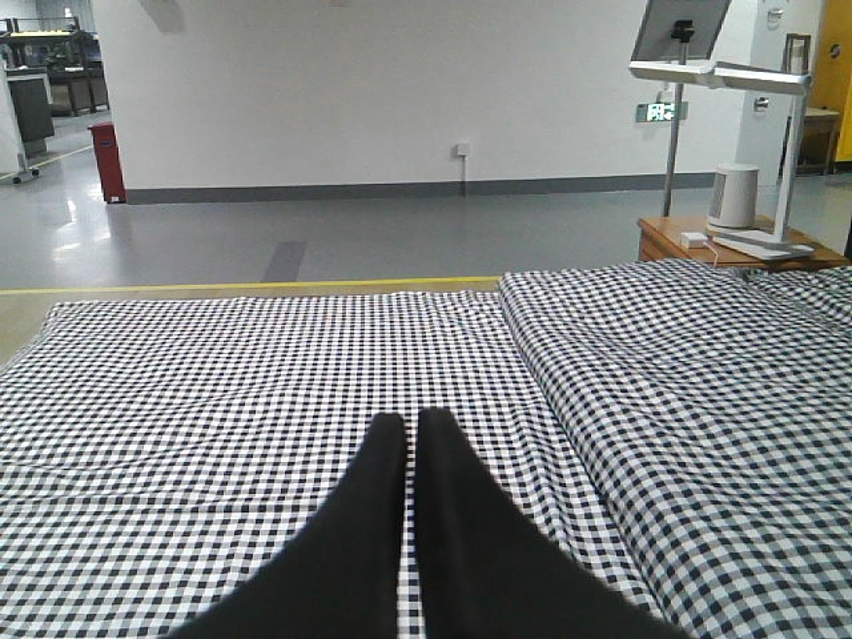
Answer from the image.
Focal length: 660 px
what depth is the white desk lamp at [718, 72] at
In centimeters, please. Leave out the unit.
152.8

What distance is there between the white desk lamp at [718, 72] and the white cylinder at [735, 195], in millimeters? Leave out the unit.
477

